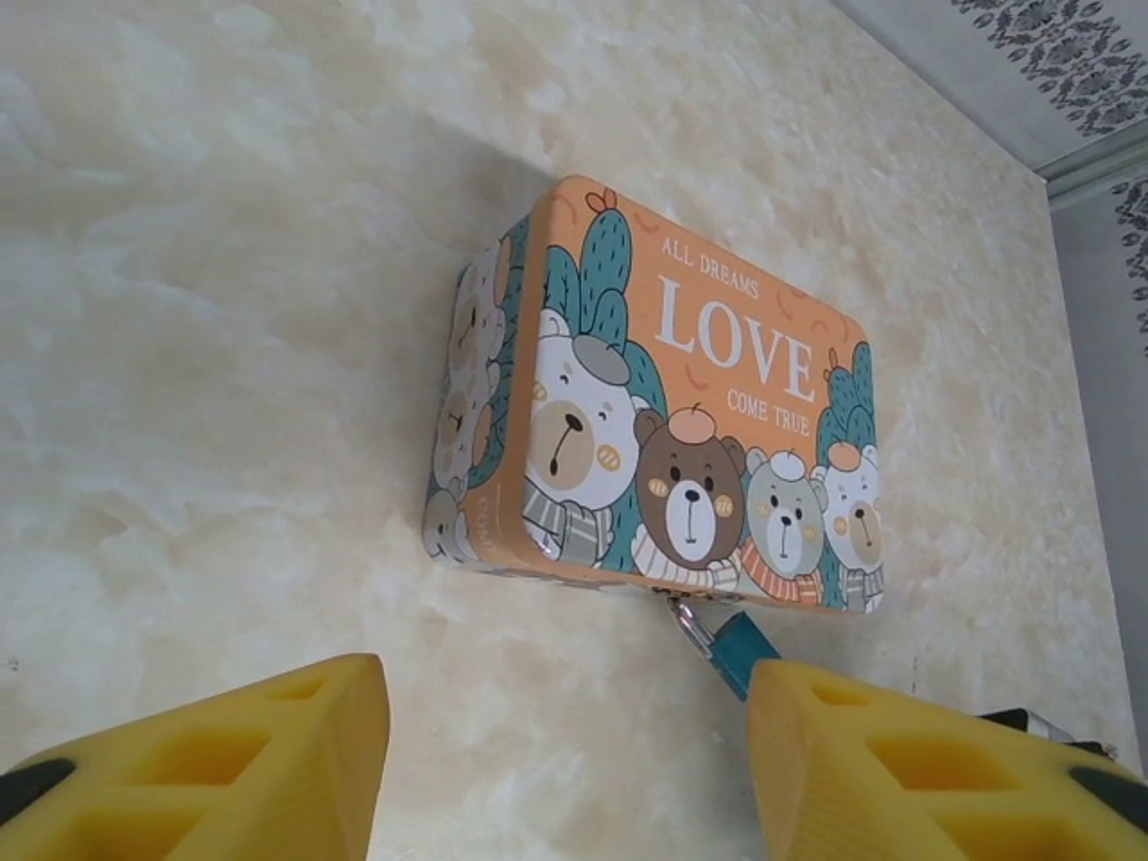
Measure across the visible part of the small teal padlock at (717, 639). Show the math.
Real size ≈ 2.6 cm
Endpoints: (701, 653), (747, 615)
Size in the image = sqrt((747 - 701)^2 + (653 - 615)^2) = 60 px
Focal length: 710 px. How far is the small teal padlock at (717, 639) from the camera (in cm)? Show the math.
Depth = focal length * real size / size in the image = 710 * 2.6 / 60 = 30.8 cm
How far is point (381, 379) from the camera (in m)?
0.258
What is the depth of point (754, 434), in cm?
25.8
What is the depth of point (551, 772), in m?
0.265
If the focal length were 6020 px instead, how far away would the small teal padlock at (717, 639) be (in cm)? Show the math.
Depth = focal length * real size / size in the image = 6020 * 2.6 / 60 = 260.9 cm
